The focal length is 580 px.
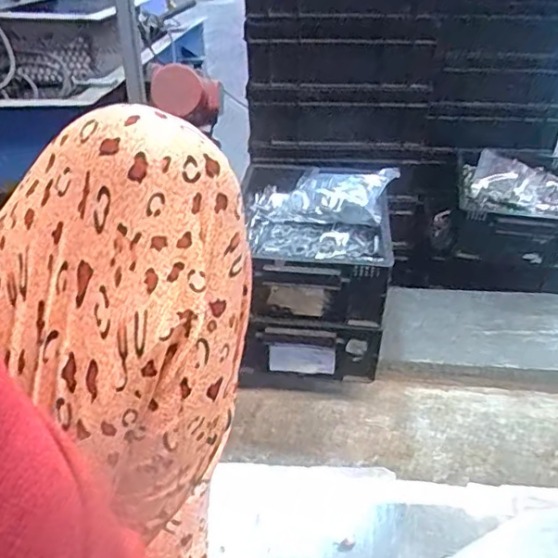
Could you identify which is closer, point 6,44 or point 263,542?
point 263,542

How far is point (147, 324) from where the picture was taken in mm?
290

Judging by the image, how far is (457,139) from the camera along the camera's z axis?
1.46 metres

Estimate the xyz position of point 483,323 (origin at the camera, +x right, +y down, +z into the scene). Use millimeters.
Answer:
(371, 80, 1056)

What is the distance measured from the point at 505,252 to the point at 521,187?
0.481ft

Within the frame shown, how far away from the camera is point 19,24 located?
1.23 m

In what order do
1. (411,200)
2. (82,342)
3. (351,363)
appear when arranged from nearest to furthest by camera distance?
1. (82,342)
2. (351,363)
3. (411,200)

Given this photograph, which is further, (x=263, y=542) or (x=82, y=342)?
(x=263, y=542)

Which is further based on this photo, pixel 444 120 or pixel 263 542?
pixel 444 120

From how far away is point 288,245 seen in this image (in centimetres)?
91.3

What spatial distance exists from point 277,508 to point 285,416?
1.020ft

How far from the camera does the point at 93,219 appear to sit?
28.3 cm

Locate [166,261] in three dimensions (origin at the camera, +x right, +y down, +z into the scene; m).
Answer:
(-0.056, -0.009, 0.292)

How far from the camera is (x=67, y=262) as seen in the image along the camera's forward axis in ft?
0.93

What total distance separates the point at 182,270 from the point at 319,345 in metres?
0.59

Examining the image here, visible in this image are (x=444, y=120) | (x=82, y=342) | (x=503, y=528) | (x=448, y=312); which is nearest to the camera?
(x=82, y=342)

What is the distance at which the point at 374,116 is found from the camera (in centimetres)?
113.1

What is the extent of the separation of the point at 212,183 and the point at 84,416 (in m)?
0.14

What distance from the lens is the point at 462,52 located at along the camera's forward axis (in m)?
1.26

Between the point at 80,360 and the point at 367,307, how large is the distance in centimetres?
57.8

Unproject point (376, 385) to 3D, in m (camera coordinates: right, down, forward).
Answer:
(0.162, 0.176, 0.966)

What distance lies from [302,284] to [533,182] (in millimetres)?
703

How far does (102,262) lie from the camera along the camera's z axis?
0.28 m
